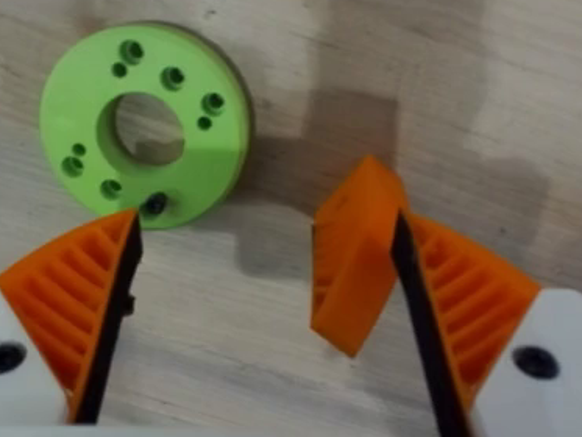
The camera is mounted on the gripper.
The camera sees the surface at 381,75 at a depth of 24.8cm.
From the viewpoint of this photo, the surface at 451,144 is 26.0cm away.
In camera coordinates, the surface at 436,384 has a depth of 13.8cm.
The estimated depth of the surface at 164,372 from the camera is 31.5cm.
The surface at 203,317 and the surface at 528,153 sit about 17.6cm from each other.
